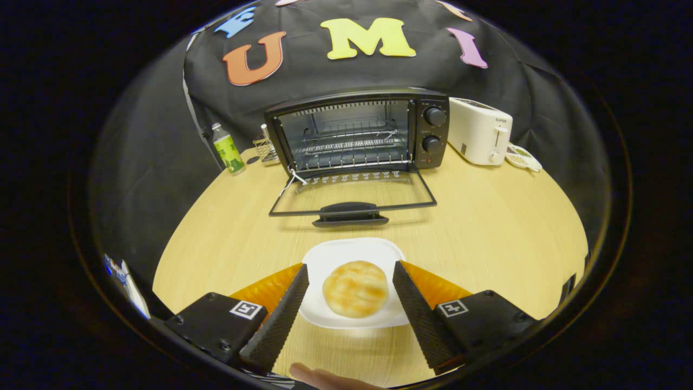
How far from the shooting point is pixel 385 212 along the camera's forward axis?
11.17 inches

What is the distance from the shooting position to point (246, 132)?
63.1 centimetres

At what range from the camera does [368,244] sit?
0.773 ft

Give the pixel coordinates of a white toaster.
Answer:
(479, 135)

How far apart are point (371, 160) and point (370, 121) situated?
0.206 metres

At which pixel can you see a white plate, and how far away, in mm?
(335, 254), 229 mm

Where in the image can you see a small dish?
(522, 157)

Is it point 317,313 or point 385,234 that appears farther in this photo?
point 385,234

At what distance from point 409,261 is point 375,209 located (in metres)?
0.091

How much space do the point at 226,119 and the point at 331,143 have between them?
59.2 cm

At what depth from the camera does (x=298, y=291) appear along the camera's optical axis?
11.1 cm

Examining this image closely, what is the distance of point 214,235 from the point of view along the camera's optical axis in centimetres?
28.9

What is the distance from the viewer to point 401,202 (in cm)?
29.6

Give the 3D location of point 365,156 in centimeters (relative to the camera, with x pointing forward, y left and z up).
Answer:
(36.8, -3.1, 11.2)

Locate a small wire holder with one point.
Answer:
(265, 149)

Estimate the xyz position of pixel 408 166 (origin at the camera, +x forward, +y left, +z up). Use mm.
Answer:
(332, -115, 81)

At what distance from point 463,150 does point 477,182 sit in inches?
4.34

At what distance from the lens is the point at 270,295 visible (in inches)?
3.46

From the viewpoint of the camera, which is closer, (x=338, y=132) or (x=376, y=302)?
(x=376, y=302)

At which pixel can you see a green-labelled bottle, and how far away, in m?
(227, 147), 0.409 m

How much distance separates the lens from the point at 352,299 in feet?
0.507

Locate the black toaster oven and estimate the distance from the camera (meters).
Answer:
(360, 132), 0.455 meters

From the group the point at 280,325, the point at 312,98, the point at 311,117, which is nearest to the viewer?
the point at 280,325
